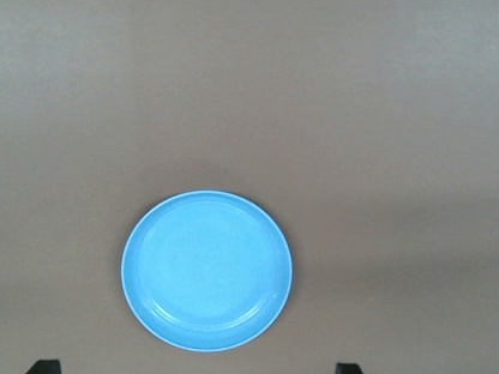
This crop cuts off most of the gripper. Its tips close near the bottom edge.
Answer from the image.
The straight-line distance between the gripper tips and the blue plate at <208, 257> is 15 inches.
